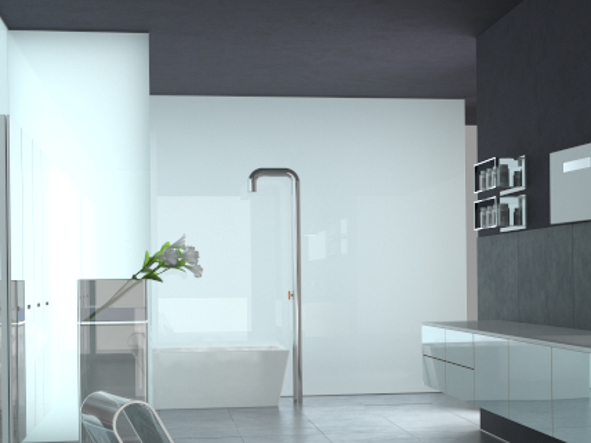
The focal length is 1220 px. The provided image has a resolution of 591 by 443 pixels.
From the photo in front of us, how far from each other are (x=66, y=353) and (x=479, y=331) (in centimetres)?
429

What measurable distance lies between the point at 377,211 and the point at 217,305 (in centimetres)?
235

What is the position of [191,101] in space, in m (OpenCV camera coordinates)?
(-1.28, -1.48, 15.39)

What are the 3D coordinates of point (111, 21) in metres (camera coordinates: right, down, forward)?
(-1.63, -1.77, 11.10)

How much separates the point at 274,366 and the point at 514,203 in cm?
485

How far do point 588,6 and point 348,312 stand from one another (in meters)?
7.45

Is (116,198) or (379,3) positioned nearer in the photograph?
(379,3)

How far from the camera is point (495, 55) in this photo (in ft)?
36.6

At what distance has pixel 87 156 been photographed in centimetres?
1142

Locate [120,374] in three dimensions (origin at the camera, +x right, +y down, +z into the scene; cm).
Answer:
(-150, 132, 1057)

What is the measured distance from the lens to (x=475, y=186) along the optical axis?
10869 millimetres

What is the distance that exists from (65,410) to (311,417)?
9.36ft

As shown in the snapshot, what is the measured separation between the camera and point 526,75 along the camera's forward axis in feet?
33.3

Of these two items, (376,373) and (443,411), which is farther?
(376,373)

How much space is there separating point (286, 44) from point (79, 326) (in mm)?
3565

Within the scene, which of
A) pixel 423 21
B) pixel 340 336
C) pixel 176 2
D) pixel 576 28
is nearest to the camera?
pixel 576 28

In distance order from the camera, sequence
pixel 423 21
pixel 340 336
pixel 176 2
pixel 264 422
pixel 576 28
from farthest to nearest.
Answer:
pixel 340 336 → pixel 264 422 → pixel 423 21 → pixel 176 2 → pixel 576 28

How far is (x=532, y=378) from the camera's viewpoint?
7475 millimetres

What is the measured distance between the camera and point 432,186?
51.4 feet

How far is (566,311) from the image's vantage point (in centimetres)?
905

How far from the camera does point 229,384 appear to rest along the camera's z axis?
14.1 meters

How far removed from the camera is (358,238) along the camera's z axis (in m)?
15.5

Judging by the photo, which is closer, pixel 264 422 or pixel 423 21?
pixel 423 21
